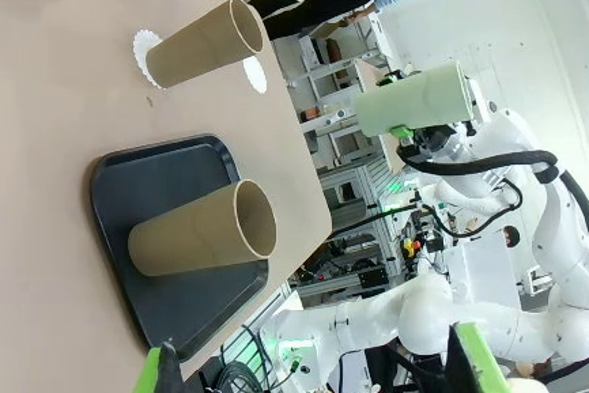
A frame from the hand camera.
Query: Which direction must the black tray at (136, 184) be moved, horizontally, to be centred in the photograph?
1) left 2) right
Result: 2
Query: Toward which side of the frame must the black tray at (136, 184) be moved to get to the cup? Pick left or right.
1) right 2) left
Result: 1
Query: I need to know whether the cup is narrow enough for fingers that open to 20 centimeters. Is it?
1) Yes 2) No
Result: 1
